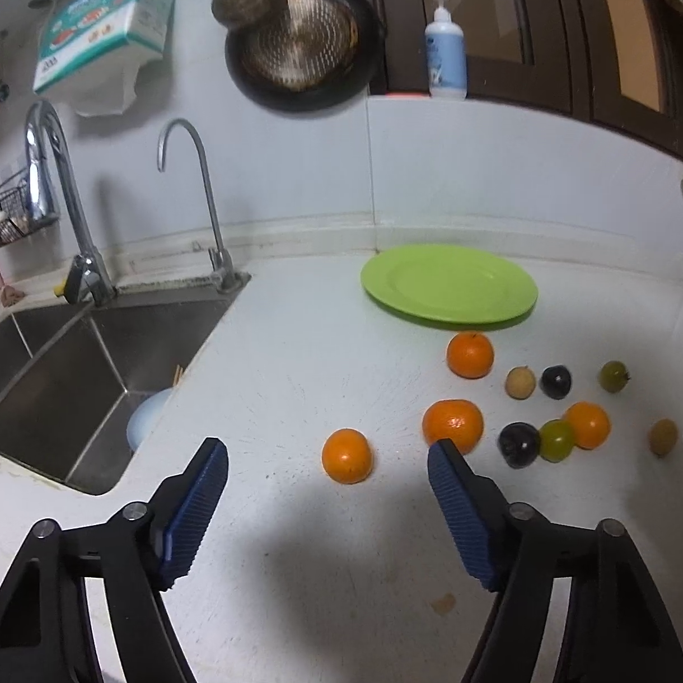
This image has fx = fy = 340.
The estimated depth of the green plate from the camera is 16 in.
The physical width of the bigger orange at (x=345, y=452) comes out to 1 in.
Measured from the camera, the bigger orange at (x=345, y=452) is 8 in away.
